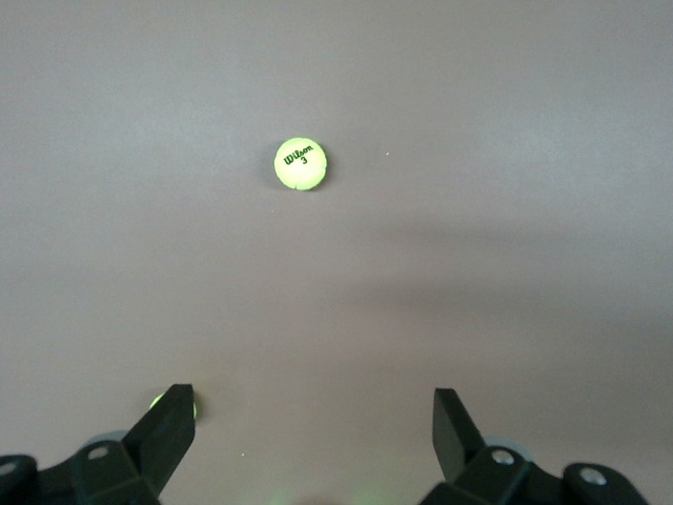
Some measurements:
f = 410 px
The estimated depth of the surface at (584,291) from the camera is 62.8 centimeters.
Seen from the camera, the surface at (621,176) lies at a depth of 59.6 centimeters.
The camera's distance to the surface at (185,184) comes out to 58.0 centimeters.
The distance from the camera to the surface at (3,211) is 57.9 centimeters.
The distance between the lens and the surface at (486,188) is 59.4 centimeters.
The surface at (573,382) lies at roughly 65.7 centimeters from the camera.
